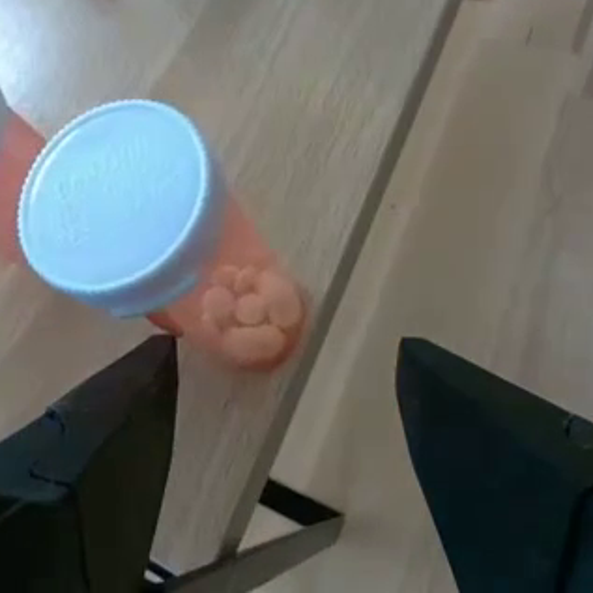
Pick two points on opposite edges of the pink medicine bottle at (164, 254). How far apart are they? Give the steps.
True span ≈ 2.3 cm
Edge pixels: (138, 315), (209, 153)
Span in the image = √((209 - 138)² + (315 - 153)²) = 177 px
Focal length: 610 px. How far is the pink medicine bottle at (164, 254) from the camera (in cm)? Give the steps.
Distance from the camera = focal length · true span / span in the image = 610 · 2.3 / 177 = 7.9 cm
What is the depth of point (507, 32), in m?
0.288
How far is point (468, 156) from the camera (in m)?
0.274
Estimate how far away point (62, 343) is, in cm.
13.9
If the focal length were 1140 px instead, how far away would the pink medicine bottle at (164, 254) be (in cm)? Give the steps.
Distance from the camera = focal length · true span / span in the image = 1140 · 2.3 / 177 = 14.8 cm
